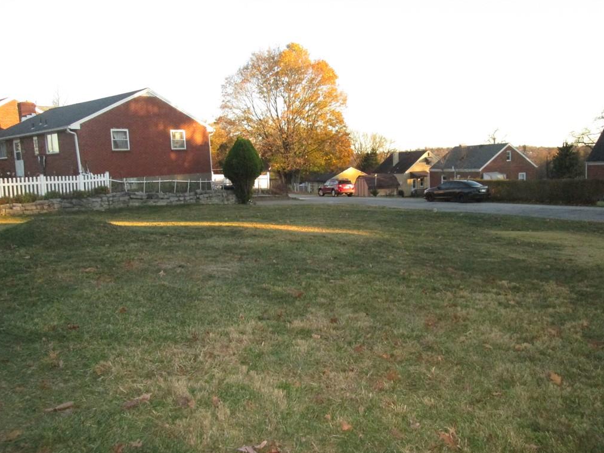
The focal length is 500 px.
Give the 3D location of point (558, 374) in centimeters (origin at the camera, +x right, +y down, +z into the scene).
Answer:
(210, 121, 408)

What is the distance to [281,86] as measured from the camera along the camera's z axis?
45887mm

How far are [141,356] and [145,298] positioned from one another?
1.77 meters

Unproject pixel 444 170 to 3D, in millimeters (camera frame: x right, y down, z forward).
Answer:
(17196, -6799, 60258)

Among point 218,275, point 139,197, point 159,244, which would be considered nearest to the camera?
point 218,275

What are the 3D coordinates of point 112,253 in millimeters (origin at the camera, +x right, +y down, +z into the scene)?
(-3108, 435, 8174)

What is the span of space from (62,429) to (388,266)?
6.18 meters

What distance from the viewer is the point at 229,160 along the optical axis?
22.1 metres

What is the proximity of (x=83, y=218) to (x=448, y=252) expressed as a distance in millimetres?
7658

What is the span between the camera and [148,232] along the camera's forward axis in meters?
10.8

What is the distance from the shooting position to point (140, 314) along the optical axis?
5308mm

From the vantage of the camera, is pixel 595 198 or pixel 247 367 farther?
pixel 595 198

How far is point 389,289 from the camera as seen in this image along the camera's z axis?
676 cm

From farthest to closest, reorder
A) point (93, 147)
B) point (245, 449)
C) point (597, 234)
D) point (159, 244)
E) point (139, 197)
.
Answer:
point (93, 147), point (139, 197), point (597, 234), point (159, 244), point (245, 449)

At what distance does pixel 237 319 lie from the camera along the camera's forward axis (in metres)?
5.27

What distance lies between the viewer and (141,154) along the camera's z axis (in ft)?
91.2

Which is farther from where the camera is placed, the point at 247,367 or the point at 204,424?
the point at 247,367

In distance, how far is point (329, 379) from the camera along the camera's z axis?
3890mm

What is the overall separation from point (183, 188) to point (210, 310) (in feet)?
68.6

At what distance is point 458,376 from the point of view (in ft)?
13.2

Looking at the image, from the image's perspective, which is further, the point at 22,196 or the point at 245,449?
the point at 22,196

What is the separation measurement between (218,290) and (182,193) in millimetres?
16843

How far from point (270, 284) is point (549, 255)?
6484mm
